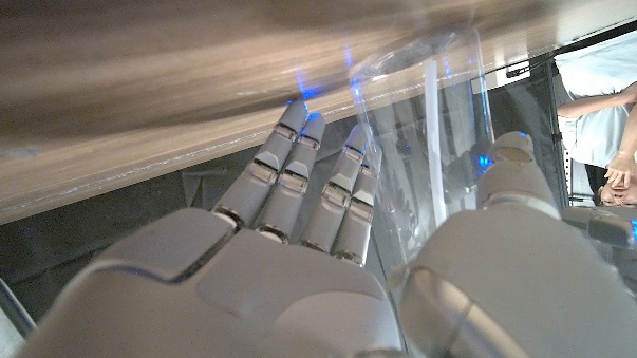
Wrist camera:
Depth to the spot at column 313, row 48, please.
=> 8.6 centimetres
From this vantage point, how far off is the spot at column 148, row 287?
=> 5.4 centimetres
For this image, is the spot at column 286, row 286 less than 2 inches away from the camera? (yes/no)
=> no
